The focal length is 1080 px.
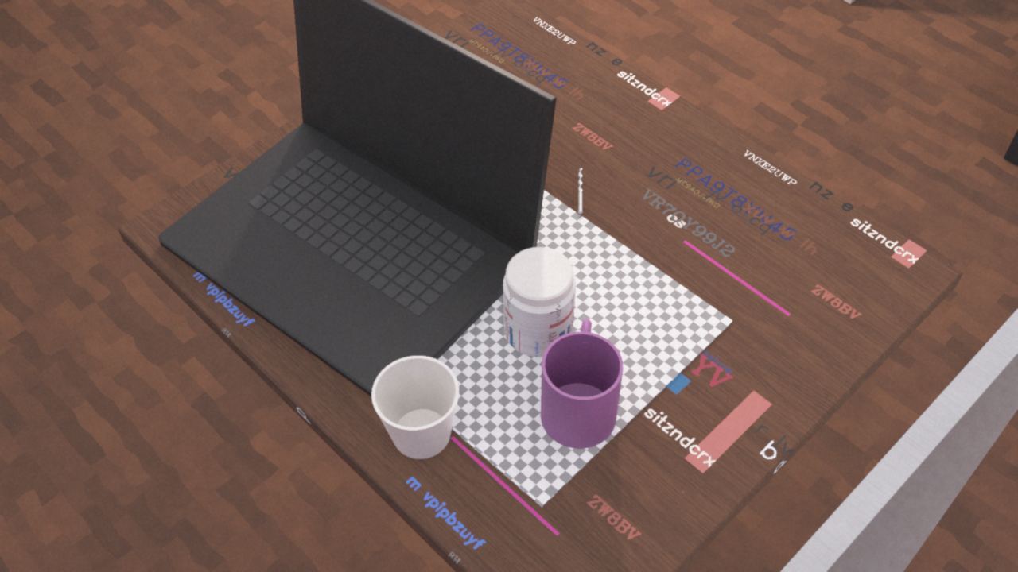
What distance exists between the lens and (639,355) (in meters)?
1.130

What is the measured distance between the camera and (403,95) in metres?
1.176

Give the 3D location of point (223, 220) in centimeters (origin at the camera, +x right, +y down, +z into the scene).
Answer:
(-32.6, -7.5, 123.4)

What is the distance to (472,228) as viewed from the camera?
1.223 m

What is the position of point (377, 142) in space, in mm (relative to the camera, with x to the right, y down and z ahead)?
(-153, -167, 1254)

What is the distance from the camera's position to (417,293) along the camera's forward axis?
1166 mm

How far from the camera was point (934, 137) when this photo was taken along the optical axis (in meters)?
2.378

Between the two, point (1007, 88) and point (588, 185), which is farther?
point (1007, 88)

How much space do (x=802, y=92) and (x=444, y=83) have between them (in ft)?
5.106

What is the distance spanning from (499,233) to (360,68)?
0.239m

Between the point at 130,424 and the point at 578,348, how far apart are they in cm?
119.0

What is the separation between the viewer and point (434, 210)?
4.066 ft

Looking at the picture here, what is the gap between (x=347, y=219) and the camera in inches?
48.47

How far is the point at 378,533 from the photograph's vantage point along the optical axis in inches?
71.71

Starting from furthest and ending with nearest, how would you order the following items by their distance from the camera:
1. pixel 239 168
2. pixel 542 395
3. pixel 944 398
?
pixel 239 168, pixel 542 395, pixel 944 398

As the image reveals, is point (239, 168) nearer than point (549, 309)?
No

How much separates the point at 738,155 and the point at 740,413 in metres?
0.364

